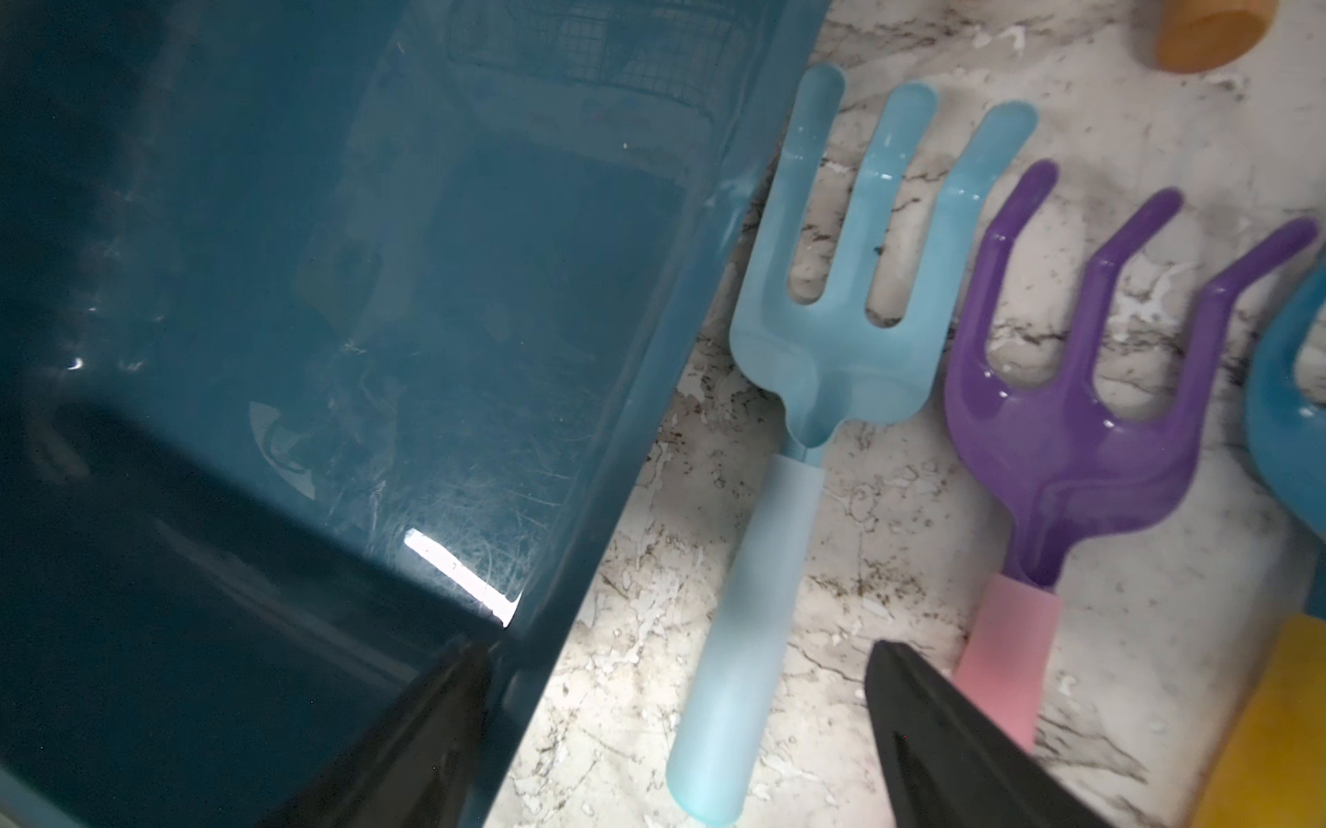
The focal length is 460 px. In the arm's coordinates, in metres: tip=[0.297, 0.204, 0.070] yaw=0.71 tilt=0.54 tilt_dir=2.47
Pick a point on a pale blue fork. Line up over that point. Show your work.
Pale blue fork: at (827, 336)
Where the gripper would land: (689, 583)
Offset right in the picture ≈ 0.044 m
Offset up in the picture ≈ 0.077 m
Picture right, in the arm's axes = (cos(yaw), sin(yaw)) = (cos(0.71), sin(0.71)) = (0.758, 0.652)
Picture up, in the arm's axes = (-sin(yaw), cos(yaw)) = (-0.652, 0.758)
Move = offset right * picture right + offset up * picture up = 0.044 * (0.758, 0.652) + 0.077 * (-0.652, 0.758) = (-0.017, 0.087) m
New position = tip + move = (0.297, 0.204) + (-0.017, 0.087) = (0.280, 0.291) m
Distance to move = sqrt((-0.017)^2 + 0.087^2) = 0.089 m
Lined up before moving (within 0.02 m)? 0.089 >= 0.02, so no
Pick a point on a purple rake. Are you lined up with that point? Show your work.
Purple rake: at (1075, 429)
Where the gripper would land: (689, 583)
Offset right in the picture ≈ 0.115 m
Offset up in the picture ≈ 0.049 m
Picture right, in the arm's axes = (cos(yaw), sin(yaw)) = (cos(0.71), sin(0.71)) = (0.758, 0.652)
Picture up, in the arm's axes = (-sin(yaw), cos(yaw)) = (-0.652, 0.758)
Move = offset right * picture right + offset up * picture up = 0.115 * (0.758, 0.652) + 0.049 * (-0.652, 0.758) = (0.055, 0.112) m
New position = tip + move = (0.297, 0.204) + (0.055, 0.112) = (0.352, 0.316) m
Distance to move = sqrt(0.055^2 + 0.112^2) = 0.125 m
Lined up (within 0.02 m)? 0.125 >= 0.02, so no
